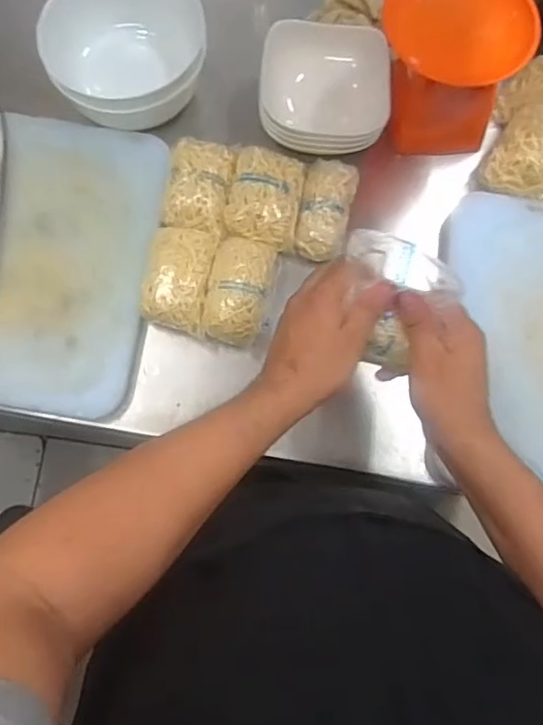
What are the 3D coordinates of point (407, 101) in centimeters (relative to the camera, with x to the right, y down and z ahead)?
(16.1, -31.1, 69.2)

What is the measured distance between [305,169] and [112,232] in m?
0.241

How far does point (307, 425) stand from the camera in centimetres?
69.1

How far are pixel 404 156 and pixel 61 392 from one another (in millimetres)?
503

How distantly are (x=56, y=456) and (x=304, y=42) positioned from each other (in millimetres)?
1120

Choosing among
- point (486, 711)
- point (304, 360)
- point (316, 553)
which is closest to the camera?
point (486, 711)

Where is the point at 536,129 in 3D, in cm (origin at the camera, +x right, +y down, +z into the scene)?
(30.6, -27.1, 68.2)

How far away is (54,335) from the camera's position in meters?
0.650

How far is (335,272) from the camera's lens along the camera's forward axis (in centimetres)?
48.4

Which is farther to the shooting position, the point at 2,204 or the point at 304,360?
the point at 2,204

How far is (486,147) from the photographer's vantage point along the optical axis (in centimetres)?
75.9

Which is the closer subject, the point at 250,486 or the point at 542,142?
the point at 250,486

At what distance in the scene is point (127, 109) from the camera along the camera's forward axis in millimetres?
668

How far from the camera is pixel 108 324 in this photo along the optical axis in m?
0.658

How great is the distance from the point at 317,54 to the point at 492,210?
0.274 meters

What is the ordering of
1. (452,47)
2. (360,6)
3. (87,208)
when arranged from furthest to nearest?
(360,6) > (87,208) > (452,47)

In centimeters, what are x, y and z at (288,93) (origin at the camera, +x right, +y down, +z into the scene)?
(1.9, -31.3, 67.3)

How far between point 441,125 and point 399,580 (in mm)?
533

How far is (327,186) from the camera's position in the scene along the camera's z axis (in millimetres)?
680

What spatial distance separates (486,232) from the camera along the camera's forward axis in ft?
2.263

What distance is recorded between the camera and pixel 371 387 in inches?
26.84

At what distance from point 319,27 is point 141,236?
318mm

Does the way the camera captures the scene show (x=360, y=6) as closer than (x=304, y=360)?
No
